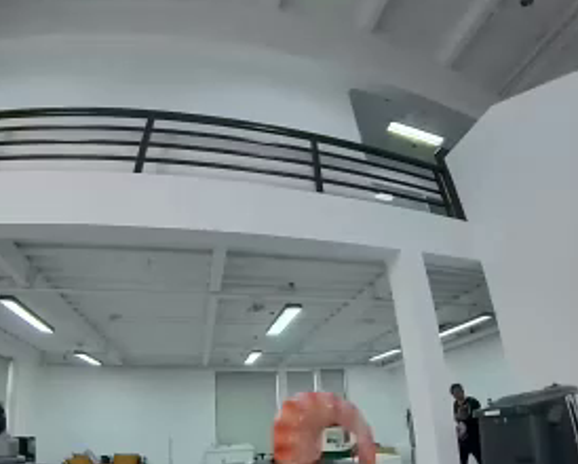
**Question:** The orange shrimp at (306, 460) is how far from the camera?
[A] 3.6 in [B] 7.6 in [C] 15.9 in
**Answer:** [A]

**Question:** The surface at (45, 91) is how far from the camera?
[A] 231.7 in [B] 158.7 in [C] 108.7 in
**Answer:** [C]

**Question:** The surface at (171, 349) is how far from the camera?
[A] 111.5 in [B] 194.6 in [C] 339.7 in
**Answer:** [B]

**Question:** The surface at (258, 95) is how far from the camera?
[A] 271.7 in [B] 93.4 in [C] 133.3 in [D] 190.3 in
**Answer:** [C]

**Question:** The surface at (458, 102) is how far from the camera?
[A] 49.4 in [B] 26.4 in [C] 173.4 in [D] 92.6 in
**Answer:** [C]

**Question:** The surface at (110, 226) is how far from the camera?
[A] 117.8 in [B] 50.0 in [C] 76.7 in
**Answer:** [C]

